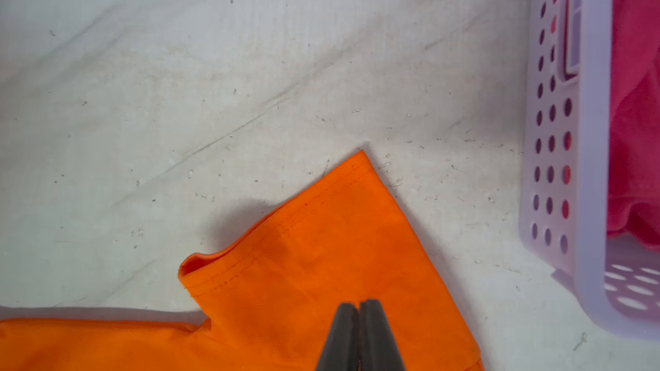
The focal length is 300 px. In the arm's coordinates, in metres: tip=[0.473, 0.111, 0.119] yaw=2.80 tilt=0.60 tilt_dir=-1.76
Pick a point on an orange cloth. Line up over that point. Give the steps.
Orange cloth: at (336, 249)
Spot straight below the gripper: (374, 253)
Error right in the image ≈ -0.025 m
Error up in the image ≈ 0.002 m
Image right, in the arm's axes = (cos(yaw), sin(yaw)) = (cos(2.80), sin(2.80)) = (-0.942, 0.335)
Image up, in the arm's axes = (-sin(yaw), cos(yaw)) = (-0.335, -0.942)
Move = error right × image right + error up × image up = -0.025 × (-0.942, 0.335) + 0.002 × (-0.335, -0.942) = (0.023, -0.010) m
New position = tip + move = (0.473, 0.111) + (0.023, -0.010) = (0.496, 0.101) m
Length of the move = √(0.023² + (-0.010)²) = 0.025 m
Lined up before moving (within 0.02 m)? 0.025 ≥ 0.02, so no
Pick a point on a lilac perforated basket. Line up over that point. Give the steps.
Lilac perforated basket: at (649, 295)
Spot straight below the gripper: (374, 253)
Error right in the image ≈ 0.119 m
Error up in the image ≈ -0.001 m
Image right, in the arm's axes = (cos(yaw), sin(yaw)) = (cos(2.80), sin(2.80)) = (-0.942, 0.335)
Image up, in the arm's axes = (-sin(yaw), cos(yaw)) = (-0.335, -0.942)
Move = error right × image right + error up × image up = 0.119 × (-0.942, 0.335) + (-0.001) × (-0.335, -0.942) = (-0.112, 0.041) m
New position = tip + move = (0.473, 0.111) + (-0.112, 0.041) = (0.361, 0.152) m
Length of the move = √((-0.112)² + 0.041²) = 0.119 m
Lined up before moving (within 0.02 m)? 0.119 ≥ 0.02, so no
